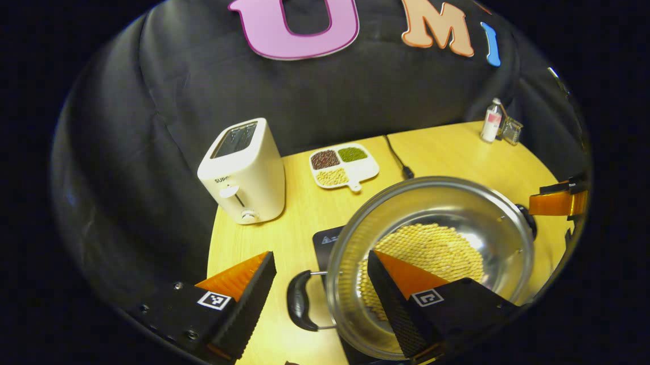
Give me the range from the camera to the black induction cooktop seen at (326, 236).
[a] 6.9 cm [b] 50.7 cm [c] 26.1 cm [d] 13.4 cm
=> [c]
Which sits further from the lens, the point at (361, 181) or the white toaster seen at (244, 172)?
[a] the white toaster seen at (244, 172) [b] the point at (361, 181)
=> [b]
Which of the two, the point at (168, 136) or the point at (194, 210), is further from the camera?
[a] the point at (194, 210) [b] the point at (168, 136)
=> [a]
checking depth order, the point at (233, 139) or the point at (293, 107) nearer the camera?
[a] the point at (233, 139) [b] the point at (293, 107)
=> [a]
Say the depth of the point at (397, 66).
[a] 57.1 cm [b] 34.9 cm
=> [b]
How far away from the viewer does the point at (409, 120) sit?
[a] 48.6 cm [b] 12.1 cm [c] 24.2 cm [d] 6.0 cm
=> [a]
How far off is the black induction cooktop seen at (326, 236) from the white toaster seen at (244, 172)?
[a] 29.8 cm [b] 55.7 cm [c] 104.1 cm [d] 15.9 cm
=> [d]
